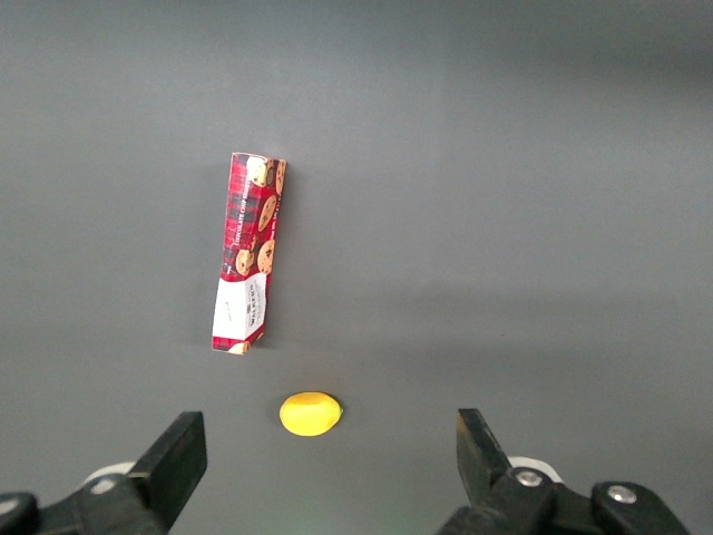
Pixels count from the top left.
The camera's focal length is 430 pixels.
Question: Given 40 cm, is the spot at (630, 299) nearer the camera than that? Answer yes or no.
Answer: No

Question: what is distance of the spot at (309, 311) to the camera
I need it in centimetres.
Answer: 58.0

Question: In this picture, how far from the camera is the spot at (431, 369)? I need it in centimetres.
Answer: 60.2

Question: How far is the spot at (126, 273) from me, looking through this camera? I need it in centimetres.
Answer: 56.1

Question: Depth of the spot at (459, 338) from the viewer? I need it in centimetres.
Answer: 59.3

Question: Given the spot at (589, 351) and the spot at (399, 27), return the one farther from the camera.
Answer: spot at (589, 351)

